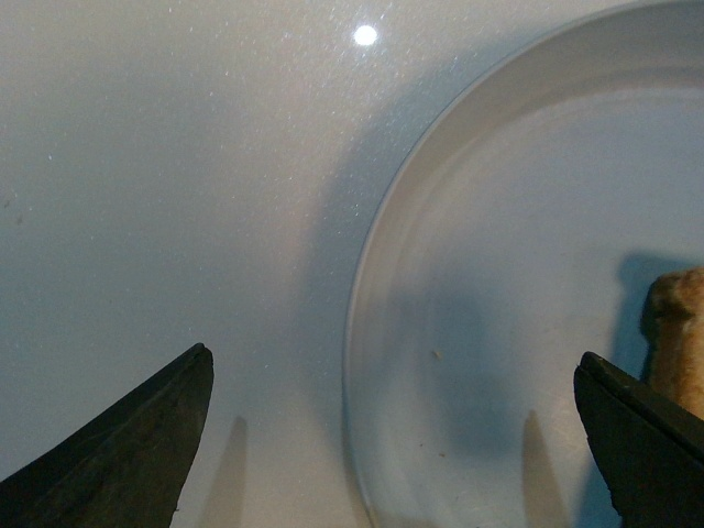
What's the camera's distance to the spot at pixel (x=91, y=131)?
0.141 metres

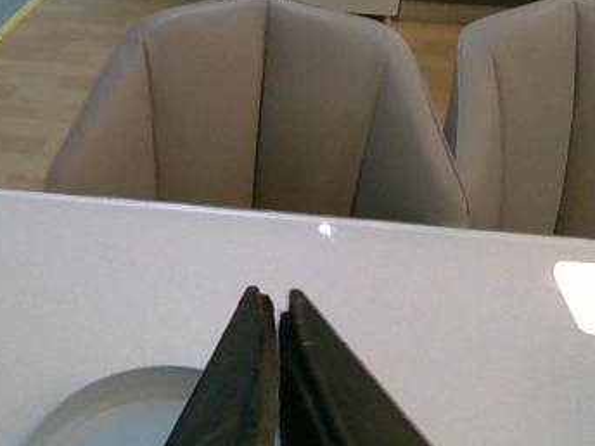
What's the camera's distance to the spot at pixel (x=415, y=251)?
0.730 metres

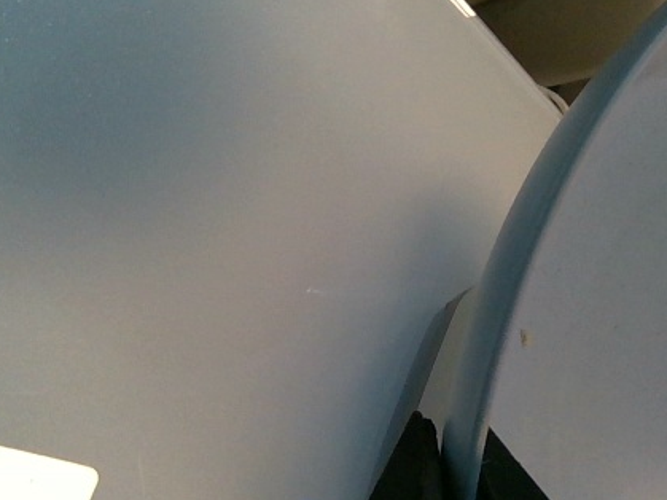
What's the camera's distance to the spot at pixel (x=564, y=497)?
0.119 metres

